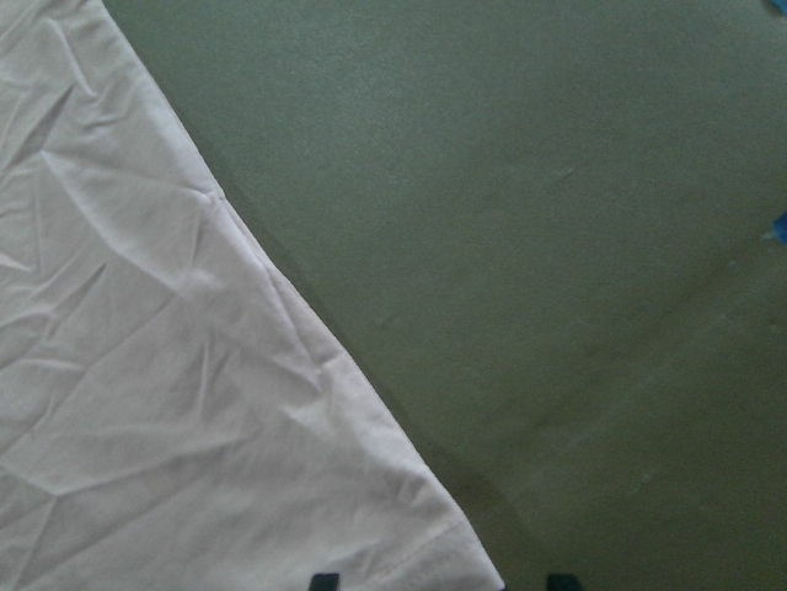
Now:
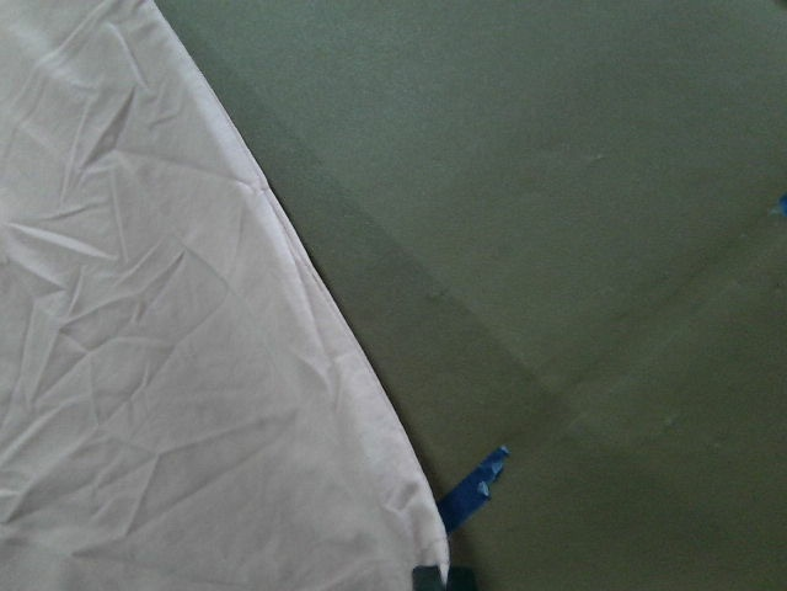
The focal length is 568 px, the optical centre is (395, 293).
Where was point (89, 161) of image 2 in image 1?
[13, 163]
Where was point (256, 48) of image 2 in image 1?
[202, 47]
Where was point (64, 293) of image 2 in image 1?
out of view
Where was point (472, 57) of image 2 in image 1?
[434, 61]
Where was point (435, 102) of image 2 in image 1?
[392, 108]
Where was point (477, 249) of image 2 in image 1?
[431, 270]
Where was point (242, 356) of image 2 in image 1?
[161, 385]
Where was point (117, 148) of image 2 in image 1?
[44, 149]
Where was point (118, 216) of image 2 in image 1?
[39, 223]
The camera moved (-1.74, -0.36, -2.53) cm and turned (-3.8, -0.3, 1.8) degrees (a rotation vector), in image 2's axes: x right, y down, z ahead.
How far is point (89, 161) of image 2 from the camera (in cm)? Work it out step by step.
Match in image 1: (13, 163)
Lens distortion: small
Without the rotation = (13, 163) rotated by (3.8, 0.3, -1.8) degrees = (6, 136)
Disparity in x = 6 - 89 = -83 px
Pixels from centre = 6 - 395 = -389 px
Depth = (focal length * move right - pixels from centre * move ahead) / disparity = (568 * (-1.74) - (-389) * (-2.53)) / (-83) = (-988.32 - 984.17) / (-83) = -1972.49 / (-83) = 23.8 cm
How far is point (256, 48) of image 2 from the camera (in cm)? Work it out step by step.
Match in image 1: (202, 47)
Lens distortion: small
Without the rotation = (202, 47) rotated by (3.8, 0.3, -1.8) degrees = (191, 8)
Disparity in x = 191 - 256 = -65 px
Pixels from centre = 191 - 395 = -204 px
Depth = (focal length * move right - pixels from centre * move ahead) / disparity = (568 * (-1.74) - (-204) * (-2.53)) / (-65) = (-988.32 - 516.12) / (-65) = -1504.44 / (-65) = 23.1 cm
